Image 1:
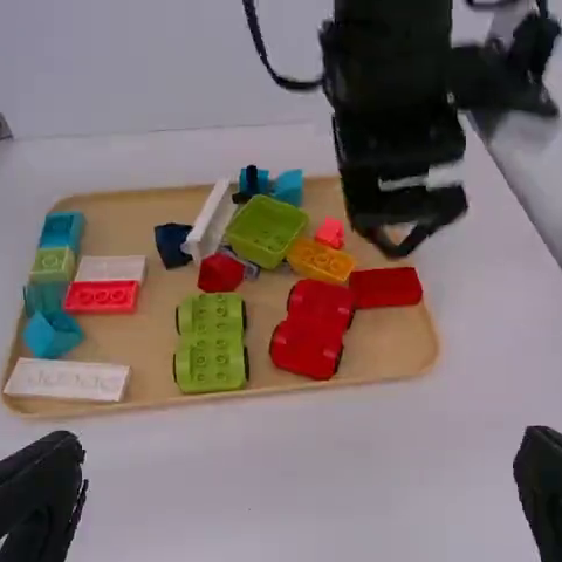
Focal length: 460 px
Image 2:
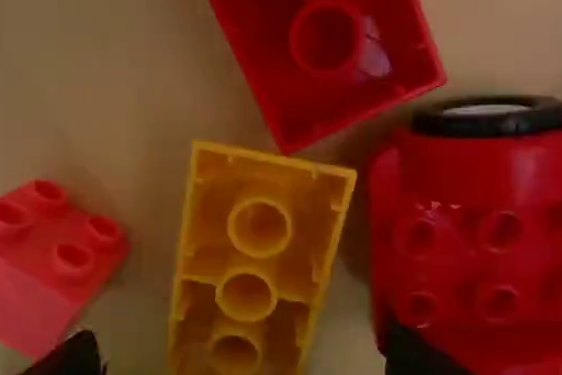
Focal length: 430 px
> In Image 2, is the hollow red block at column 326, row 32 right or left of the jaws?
right
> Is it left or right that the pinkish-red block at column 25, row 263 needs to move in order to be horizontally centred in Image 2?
right
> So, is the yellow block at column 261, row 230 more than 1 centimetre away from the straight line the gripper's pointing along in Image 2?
yes
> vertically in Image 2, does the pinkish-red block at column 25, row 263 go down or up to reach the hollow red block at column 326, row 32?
up
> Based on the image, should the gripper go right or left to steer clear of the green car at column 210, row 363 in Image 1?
right
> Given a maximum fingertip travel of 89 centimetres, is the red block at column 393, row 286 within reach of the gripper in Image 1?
yes
